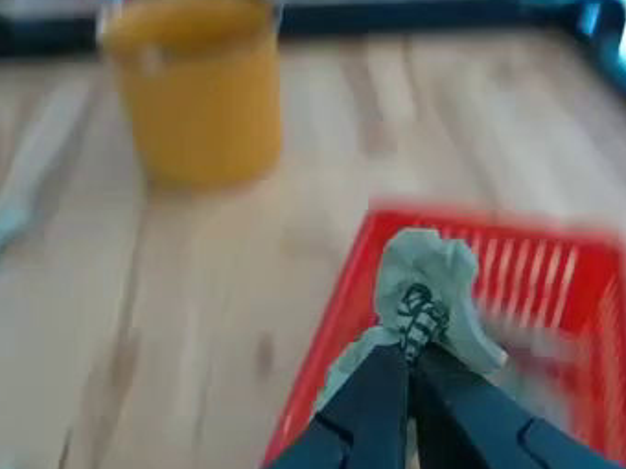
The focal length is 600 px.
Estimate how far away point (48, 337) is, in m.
0.29
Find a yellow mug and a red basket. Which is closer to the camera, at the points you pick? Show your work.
Yellow mug: at (186, 37), depth ≈ 38.6 cm
Red basket: at (545, 265), depth ≈ 26.7 cm
Compare the depths: 26.7 < 38.6
Closer to the camera: red basket
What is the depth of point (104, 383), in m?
0.27
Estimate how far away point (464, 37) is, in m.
0.57
